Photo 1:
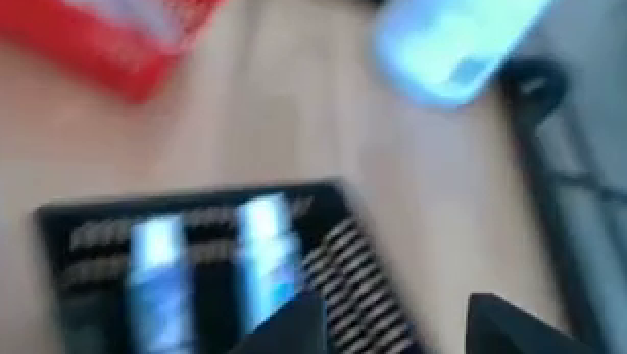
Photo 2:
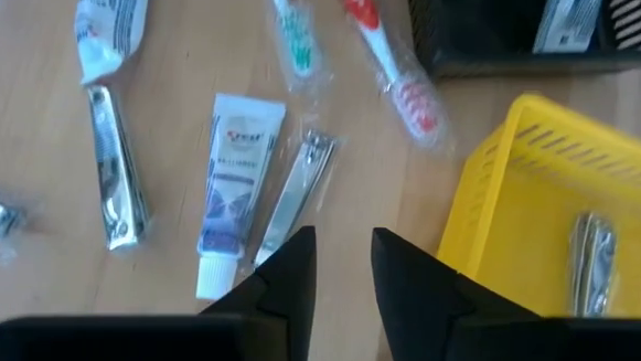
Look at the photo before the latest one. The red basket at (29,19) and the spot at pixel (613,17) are 3.42m apart.
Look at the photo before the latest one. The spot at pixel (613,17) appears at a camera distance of 3.28m.
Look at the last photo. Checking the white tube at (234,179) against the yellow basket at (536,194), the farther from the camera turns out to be the yellow basket.
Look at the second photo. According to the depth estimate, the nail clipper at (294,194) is 0.18m from the camera.
